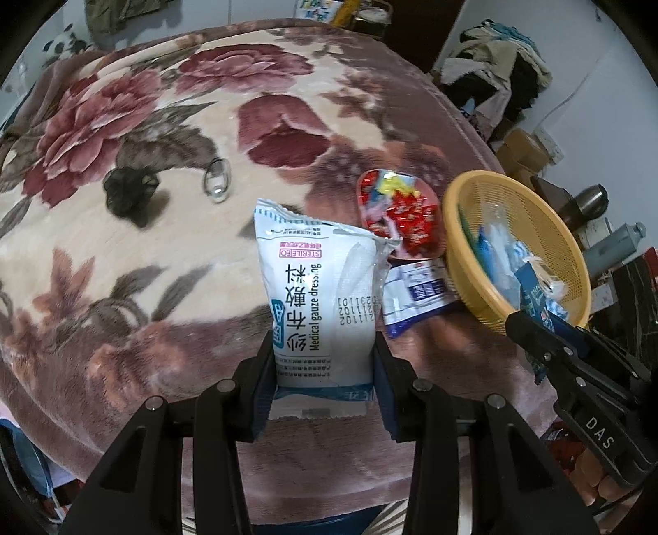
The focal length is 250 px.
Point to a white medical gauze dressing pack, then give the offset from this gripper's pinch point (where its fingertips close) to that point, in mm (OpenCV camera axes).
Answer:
(321, 296), offset (-2, -26, -32)

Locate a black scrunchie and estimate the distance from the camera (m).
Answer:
(128, 194), 0.245 m

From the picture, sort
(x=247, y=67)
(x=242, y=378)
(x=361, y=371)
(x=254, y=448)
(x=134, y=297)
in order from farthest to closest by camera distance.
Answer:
1. (x=247, y=67)
2. (x=134, y=297)
3. (x=254, y=448)
4. (x=361, y=371)
5. (x=242, y=378)

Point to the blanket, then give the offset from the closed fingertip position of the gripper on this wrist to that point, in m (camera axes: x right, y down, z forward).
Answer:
[206, 264], offset (-0.151, -0.049, 0.158)

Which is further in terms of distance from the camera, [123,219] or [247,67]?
[247,67]

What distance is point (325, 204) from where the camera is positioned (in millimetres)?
327

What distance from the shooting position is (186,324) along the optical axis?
258 millimetres

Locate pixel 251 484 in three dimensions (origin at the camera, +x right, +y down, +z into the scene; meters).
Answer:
(-0.079, 0.217, 0.187)

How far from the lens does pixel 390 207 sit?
32.6 centimetres

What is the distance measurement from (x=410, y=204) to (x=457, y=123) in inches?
15.78

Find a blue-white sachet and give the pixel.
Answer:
(415,296)

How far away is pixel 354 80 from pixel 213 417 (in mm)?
714

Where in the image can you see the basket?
(465, 284)

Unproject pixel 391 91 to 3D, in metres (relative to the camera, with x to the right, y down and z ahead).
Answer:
(0.163, -0.477, 0.517)

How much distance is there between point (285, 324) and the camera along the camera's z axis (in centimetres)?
9.7

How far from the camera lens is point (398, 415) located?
68 millimetres

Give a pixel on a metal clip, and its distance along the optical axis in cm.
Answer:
(217, 181), 32.8 cm

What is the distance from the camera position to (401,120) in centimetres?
46.0

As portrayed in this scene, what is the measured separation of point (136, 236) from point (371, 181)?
341 mm

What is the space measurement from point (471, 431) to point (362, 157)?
0.401 metres

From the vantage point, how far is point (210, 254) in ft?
0.958

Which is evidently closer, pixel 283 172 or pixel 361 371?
pixel 361 371

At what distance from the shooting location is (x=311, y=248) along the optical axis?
0.328 ft
